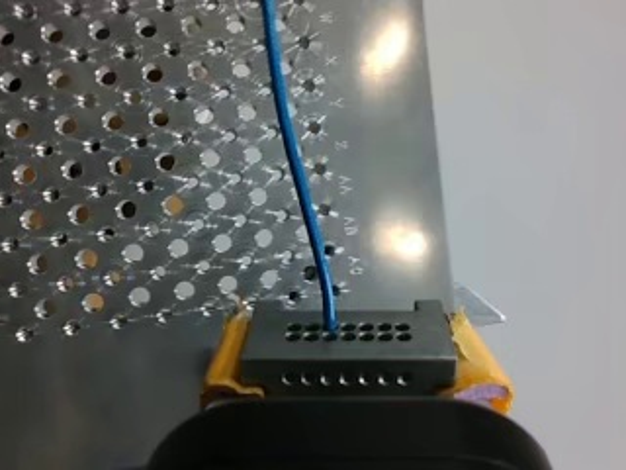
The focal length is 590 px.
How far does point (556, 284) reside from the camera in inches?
12.87

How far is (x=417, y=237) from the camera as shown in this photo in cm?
29.5

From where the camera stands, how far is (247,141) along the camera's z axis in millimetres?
281

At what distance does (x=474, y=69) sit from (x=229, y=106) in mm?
133

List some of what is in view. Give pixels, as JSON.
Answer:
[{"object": "connector", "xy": [349, 355]}]

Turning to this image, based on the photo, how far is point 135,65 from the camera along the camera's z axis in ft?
0.896

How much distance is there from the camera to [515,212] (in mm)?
322

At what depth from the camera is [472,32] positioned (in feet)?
1.026

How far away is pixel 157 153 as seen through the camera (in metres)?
0.275

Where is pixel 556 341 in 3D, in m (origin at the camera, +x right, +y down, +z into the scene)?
(0.138, 0.060, 0.328)

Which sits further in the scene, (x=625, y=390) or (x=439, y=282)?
(x=625, y=390)

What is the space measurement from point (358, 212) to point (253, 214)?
0.052 metres

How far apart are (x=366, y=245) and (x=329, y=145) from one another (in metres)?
0.052

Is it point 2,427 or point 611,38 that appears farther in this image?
point 611,38

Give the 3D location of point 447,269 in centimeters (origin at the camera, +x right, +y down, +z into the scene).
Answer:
(6.8, 1.7, 29.7)

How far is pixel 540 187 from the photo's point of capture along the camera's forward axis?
1.062 feet

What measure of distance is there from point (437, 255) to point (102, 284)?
6.33 inches
